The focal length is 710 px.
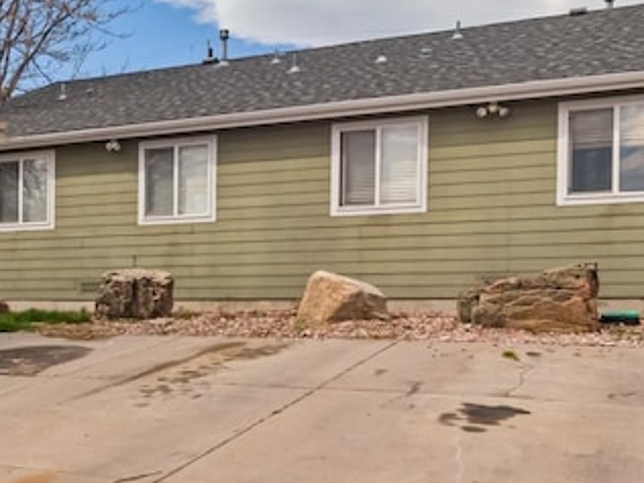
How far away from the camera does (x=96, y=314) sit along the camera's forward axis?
34.4 feet

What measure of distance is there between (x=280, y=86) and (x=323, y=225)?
2.84 meters

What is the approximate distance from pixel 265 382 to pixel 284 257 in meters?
4.87

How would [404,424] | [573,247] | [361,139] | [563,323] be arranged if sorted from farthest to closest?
[361,139]
[573,247]
[563,323]
[404,424]

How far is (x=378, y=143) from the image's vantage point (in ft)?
33.0

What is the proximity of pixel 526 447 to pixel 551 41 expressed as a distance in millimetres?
7918

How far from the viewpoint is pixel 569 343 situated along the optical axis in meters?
6.70

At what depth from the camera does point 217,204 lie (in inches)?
446

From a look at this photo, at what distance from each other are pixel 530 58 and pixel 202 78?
672 cm

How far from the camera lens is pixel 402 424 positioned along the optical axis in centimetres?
456

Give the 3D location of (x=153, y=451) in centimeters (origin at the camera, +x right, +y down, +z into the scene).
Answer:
(-98, 125, 450)

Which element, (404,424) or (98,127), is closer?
(404,424)

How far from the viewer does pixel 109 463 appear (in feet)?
14.3

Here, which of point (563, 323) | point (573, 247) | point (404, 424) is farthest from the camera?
point (573, 247)

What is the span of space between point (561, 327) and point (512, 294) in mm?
634

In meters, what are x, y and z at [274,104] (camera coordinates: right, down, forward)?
(-0.69, -2.08, 10.90)

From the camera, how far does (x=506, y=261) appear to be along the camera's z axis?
9122 millimetres

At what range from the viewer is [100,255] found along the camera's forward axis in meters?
12.4

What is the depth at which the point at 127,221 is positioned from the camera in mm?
12139

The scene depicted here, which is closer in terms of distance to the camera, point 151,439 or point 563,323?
point 151,439

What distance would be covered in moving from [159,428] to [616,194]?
241 inches

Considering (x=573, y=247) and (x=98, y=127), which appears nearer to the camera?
(x=573, y=247)

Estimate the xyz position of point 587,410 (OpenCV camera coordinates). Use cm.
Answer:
(177, 113, 453)
